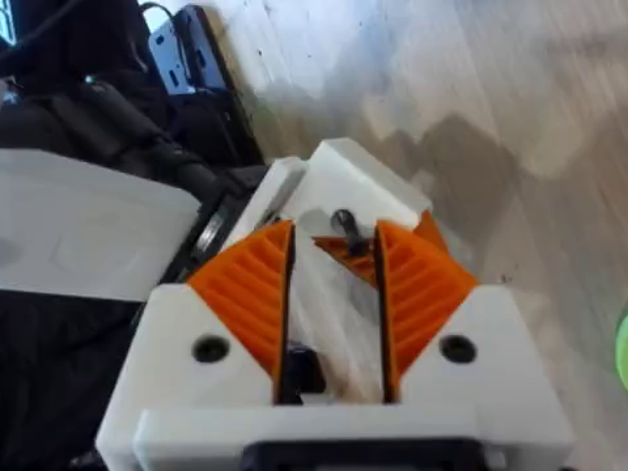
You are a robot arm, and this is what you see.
Give me the range from the camera to point (374, 344). Measure in inches. No need to be exact.

around 17 inches

I'd like to know which is nearer the camera: point (88, 344) or point (526, 391).

point (526, 391)

If I'm looking through this camera, how far away is point (13, 175)? Measure in inches. No need to be exact.

around 7 inches

Find the depth of point (22, 423). Measure in inches. No need to be exact.

around 43 inches

Between point (88, 344) and point (22, 423), what's the distance? Measure in inches. No need to be exact.

around 8 inches

how far is point (191, 58) from point (526, 391) in real life
Measure in inches. No need to be exact.

around 16 inches

Point (457, 49) — depth? Measure in inches. No need to be exact.

around 12 inches

Work out how far point (191, 58) is from the camera's viewpoint. Measure in inches. No need to be exact.

around 17 inches

